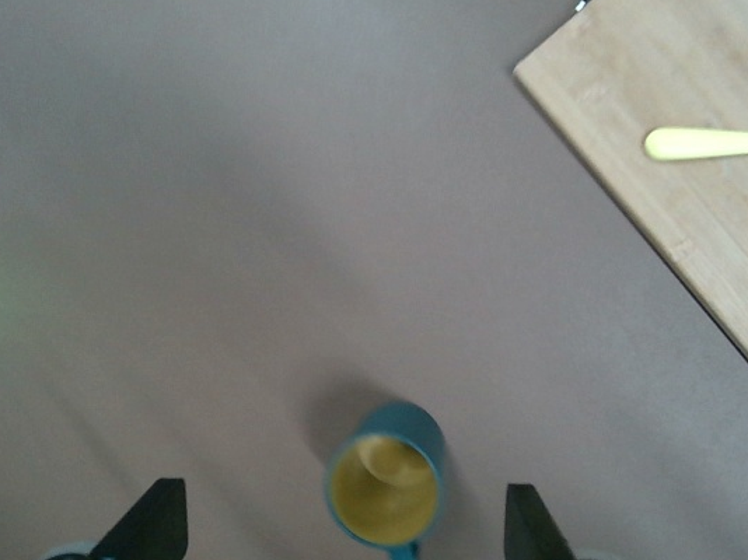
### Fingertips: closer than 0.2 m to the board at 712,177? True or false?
False.

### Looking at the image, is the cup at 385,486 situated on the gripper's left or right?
Right.

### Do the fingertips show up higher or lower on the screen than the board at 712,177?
Lower.

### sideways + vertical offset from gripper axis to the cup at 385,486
Right 0.014 m; down 0.114 m.

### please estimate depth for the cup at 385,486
~0.455 m.

